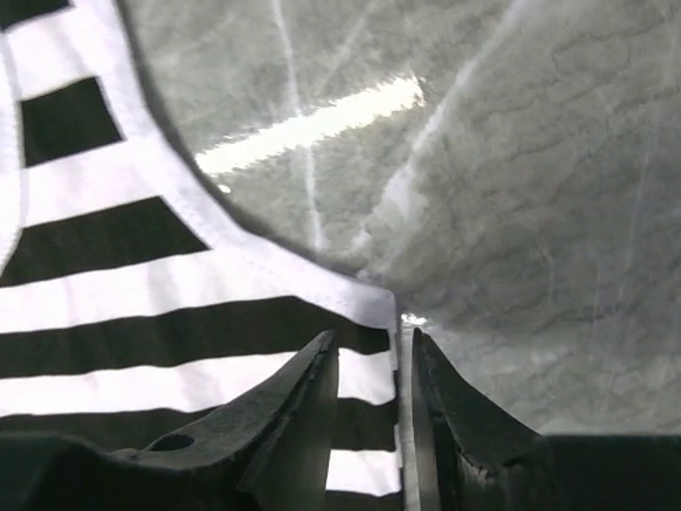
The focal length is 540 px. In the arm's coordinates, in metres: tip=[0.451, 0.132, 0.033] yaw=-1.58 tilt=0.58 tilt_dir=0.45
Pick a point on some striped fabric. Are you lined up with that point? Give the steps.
Striped fabric: pixel (136, 308)
Going straight down, the gripper lands at: (390, 320)
Error right in the image ≈ -0.093 m
Error up in the image ≈ -0.006 m, after correcting for the viewing angle (in raw pixels, the point is above the landing spot)
Image right, in the arm's axes = (cos(yaw), sin(yaw)) = (cos(-1.58), sin(-1.58)) = (-0.009, -1.000)
Image up, in the arm's axes = (-sin(yaw), cos(yaw)) = (1.000, -0.009)
Move = error right · image right + error up · image up = -0.093 · (-0.009, -1.000) + (-0.006) · (1.000, -0.009) = (-0.005, 0.093) m
Goal = tip + move = (0.451, 0.132) + (-0.005, 0.093) = (0.446, 0.225) m
Distance to move = √((-0.005)² + 0.093²) = 0.093 m
Lined up (within 0.02 m)? 0.093 ≥ 0.02, so no
